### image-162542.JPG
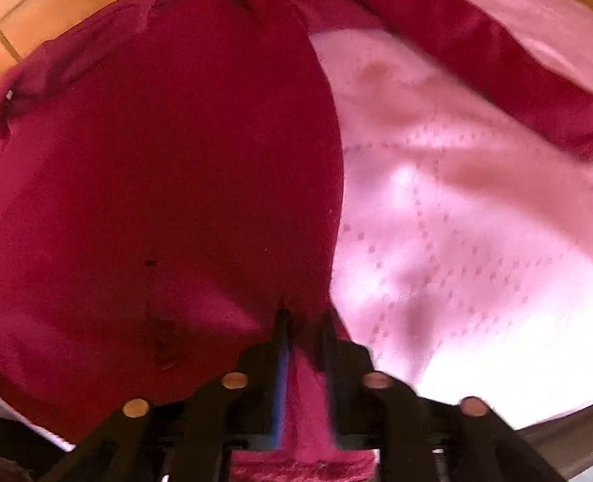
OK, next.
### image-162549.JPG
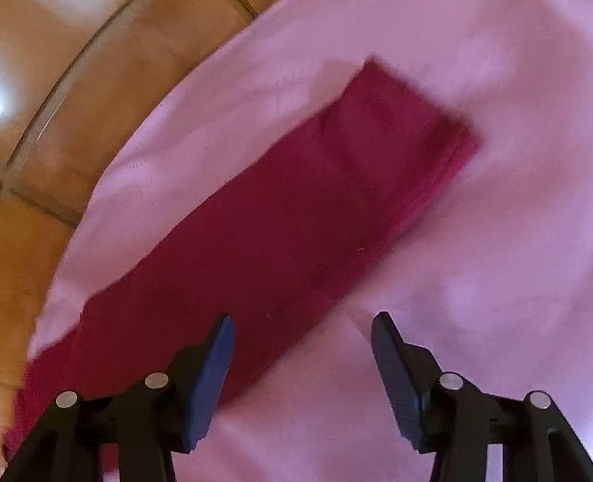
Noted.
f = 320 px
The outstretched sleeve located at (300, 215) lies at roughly twenty centimetres from the camera.
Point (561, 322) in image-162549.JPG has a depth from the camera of ten centimetres.
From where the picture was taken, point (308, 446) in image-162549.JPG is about fifteen centimetres away.
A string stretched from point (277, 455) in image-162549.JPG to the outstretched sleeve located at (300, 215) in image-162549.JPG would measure fourteen centimetres.
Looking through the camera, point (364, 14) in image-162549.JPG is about twenty-eight centimetres away.
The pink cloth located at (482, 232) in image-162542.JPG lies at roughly sixteen centimetres from the camera.
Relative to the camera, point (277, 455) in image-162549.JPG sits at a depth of fifteen centimetres.
